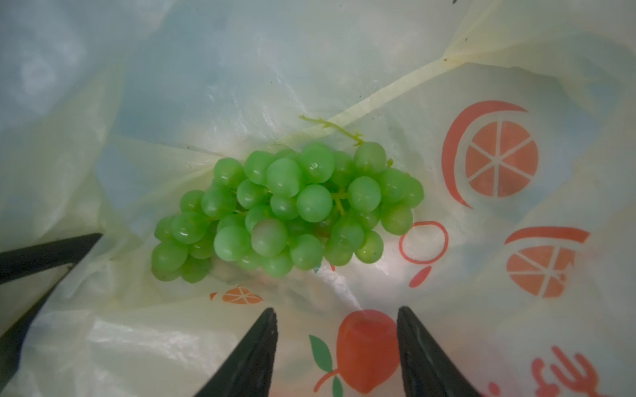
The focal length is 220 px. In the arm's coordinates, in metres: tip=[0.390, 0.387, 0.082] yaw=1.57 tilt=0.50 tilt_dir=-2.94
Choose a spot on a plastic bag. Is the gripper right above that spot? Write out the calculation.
Plastic bag: at (506, 123)
Spot straight below the gripper: (341, 272)
Gap right in the image ~ 0.108 m
Gap up in the image ~ 0.097 m
Image right, in the arm's axes = (cos(yaw), sin(yaw)) = (cos(1.57), sin(1.57)) = (0.001, 1.000)
Image up, in the arm's axes = (-sin(yaw), cos(yaw)) = (-1.000, 0.001)
Move = gap right * image right + gap up * image up = 0.108 * (0.001, 1.000) + 0.097 * (-1.000, 0.001) = (-0.097, 0.108) m
Target = tip + move = (0.390, 0.387) + (-0.097, 0.108) = (0.293, 0.495) m
Distance to move = sqrt((-0.097)**2 + 0.108**2) = 0.145 m
Lined up (within 0.02 m)? 0.145 >= 0.02, so no
